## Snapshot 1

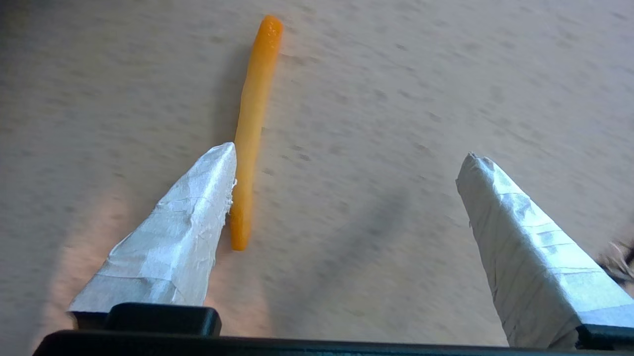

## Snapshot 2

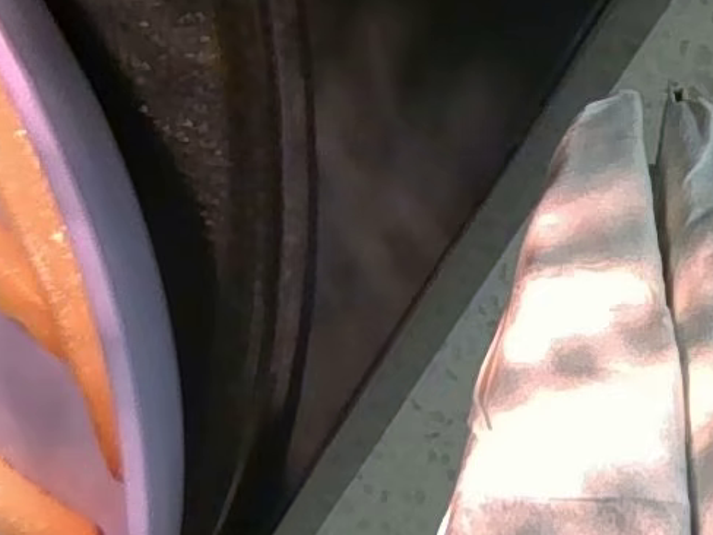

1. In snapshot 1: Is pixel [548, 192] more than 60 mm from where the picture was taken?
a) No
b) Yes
b
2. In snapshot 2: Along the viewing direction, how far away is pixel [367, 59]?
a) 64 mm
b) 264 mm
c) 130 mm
c
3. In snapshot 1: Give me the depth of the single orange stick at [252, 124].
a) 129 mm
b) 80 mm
a
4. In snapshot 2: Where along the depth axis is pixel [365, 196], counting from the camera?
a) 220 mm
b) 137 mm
b
